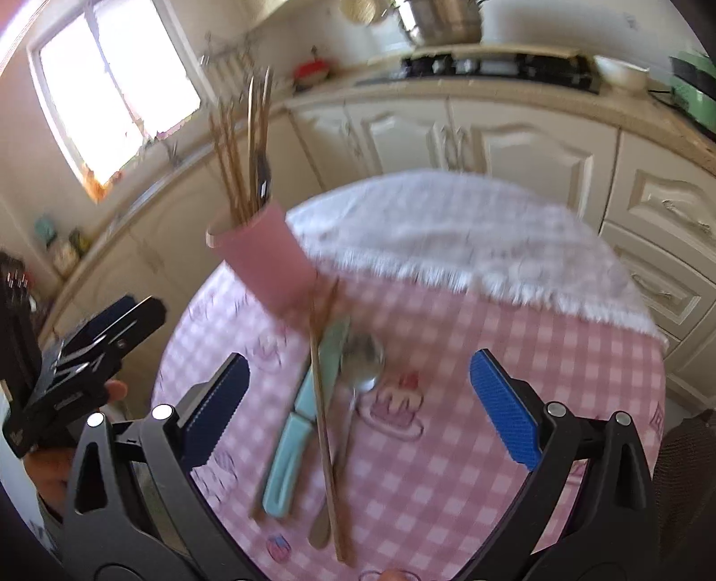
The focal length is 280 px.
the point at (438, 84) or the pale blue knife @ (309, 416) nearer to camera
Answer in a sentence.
Comparing how far the point at (438, 84) and the pale blue knife @ (309, 416) are from the camera, the nearer is the pale blue knife @ (309, 416).
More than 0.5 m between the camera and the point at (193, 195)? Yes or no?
yes
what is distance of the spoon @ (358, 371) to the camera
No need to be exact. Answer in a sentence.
As far as I can tell, the spoon @ (358, 371) is 0.22 m from the camera.
